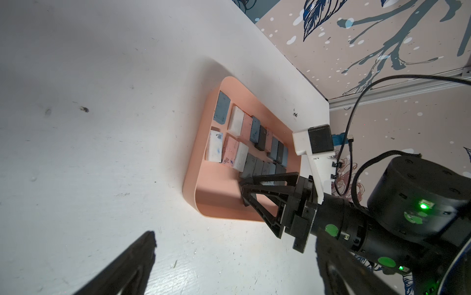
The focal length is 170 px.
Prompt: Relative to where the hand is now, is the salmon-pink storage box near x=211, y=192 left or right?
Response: left

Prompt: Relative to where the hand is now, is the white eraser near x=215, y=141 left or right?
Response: left

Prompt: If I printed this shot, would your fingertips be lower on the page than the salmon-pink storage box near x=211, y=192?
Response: yes

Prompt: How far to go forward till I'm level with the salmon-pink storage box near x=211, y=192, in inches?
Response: ~5.2 inches

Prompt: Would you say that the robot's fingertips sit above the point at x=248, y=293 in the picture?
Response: yes

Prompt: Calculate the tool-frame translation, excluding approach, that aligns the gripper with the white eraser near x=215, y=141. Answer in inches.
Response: left: 1.2 inches; down: 0.9 inches

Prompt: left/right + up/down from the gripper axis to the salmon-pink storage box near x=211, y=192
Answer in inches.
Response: left: 1.4 inches; down: 3.4 inches

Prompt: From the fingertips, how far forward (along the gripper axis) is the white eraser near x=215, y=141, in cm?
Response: ~16.4 centimeters

